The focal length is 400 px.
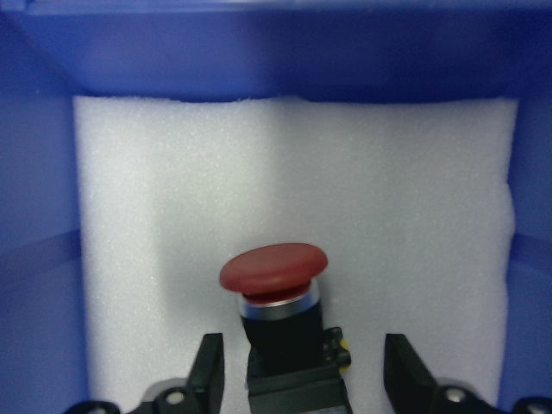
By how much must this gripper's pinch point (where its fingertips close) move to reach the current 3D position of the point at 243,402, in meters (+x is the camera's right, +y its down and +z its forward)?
(-0.027, 0.025, 0.010)

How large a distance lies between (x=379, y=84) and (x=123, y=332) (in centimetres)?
14.3

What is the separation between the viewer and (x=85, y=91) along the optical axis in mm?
155

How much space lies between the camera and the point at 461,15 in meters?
0.12

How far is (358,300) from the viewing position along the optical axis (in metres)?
0.16

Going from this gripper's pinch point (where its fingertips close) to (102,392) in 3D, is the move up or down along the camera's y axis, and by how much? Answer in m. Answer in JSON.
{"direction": "down", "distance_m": 0.021}

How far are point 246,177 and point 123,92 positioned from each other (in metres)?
0.06

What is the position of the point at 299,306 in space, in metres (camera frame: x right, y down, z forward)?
(0.007, 0.032, 0.132)

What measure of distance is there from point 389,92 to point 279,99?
42 millimetres

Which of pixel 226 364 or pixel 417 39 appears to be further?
pixel 226 364

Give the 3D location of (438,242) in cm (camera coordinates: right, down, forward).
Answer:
(6.4, 1.4, 15.9)

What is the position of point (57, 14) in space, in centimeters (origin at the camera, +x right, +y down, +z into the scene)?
(-6.6, -5.8, 11.9)

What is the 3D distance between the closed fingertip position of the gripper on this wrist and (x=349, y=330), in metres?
0.02

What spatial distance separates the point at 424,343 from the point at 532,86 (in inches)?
4.18

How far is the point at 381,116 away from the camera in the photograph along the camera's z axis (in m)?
0.15

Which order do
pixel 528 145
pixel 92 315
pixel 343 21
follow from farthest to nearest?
1. pixel 92 315
2. pixel 528 145
3. pixel 343 21

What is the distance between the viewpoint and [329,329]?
15.8 cm

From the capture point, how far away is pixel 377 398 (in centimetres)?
16.8

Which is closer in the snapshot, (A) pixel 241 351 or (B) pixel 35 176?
(B) pixel 35 176

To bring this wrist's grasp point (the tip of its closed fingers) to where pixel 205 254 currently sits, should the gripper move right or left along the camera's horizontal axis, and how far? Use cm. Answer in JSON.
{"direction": "left", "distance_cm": 4.2}

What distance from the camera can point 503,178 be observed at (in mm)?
154

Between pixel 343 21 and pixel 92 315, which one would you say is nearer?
pixel 343 21

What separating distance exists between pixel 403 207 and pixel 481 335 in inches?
2.46

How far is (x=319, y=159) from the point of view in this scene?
0.16 m

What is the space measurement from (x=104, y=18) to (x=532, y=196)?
156 mm

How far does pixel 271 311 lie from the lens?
0.13 m

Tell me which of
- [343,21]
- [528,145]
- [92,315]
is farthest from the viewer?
[92,315]
